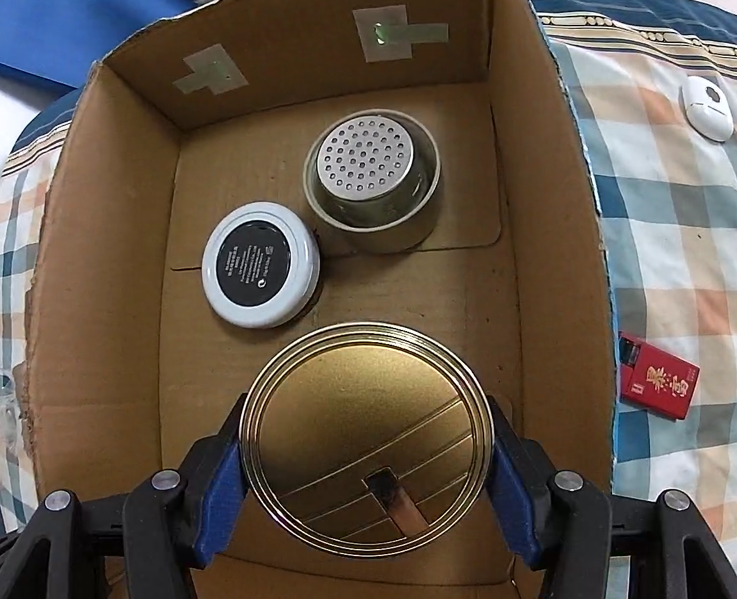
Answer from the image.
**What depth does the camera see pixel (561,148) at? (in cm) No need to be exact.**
It's roughly 12 cm from the lens.

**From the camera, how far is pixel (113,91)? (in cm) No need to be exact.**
20 cm, roughly.

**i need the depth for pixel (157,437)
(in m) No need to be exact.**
Depth: 0.24 m.

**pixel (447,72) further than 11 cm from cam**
Yes

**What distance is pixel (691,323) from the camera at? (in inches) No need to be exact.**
The depth is 7 in.

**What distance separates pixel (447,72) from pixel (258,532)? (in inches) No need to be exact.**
Around 13 in, point to point.

